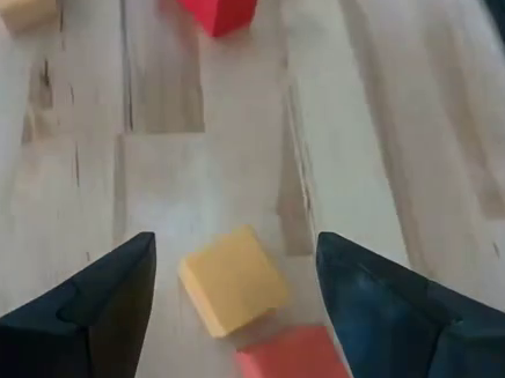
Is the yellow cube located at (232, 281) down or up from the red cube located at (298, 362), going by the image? up
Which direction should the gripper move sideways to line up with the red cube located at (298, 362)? right
